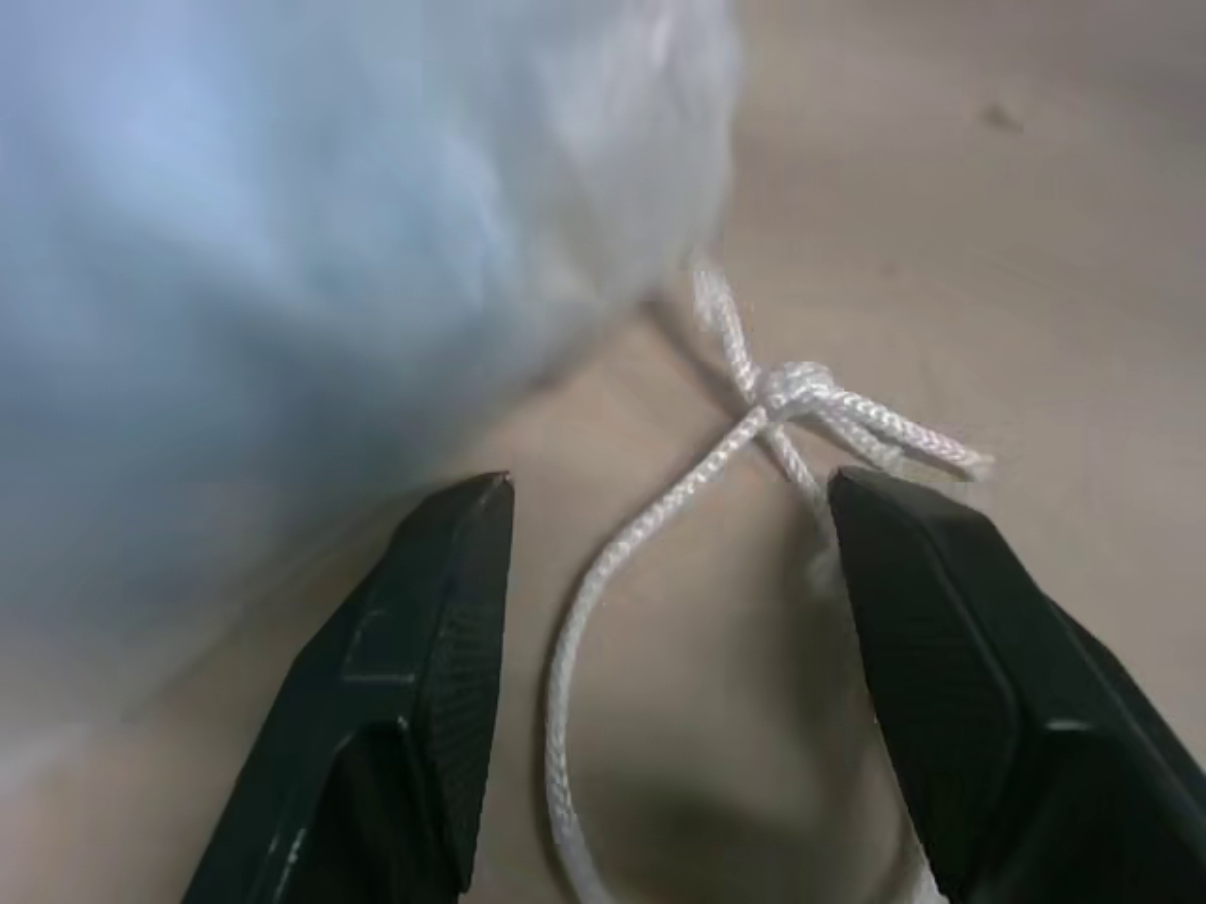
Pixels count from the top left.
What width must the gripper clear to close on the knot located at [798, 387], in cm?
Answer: The knot located at [798, 387]: about 1.1 cm.
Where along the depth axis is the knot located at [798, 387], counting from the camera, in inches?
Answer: Estimated at 4.2 in.
